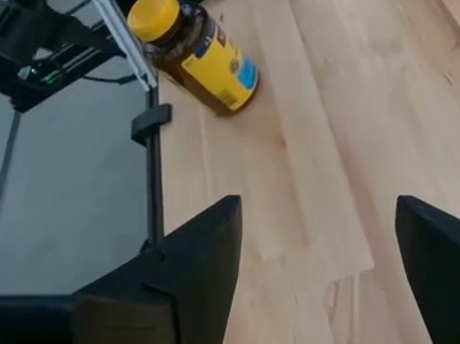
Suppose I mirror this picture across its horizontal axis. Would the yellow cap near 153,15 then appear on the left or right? Left
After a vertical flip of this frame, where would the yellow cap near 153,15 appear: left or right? Left
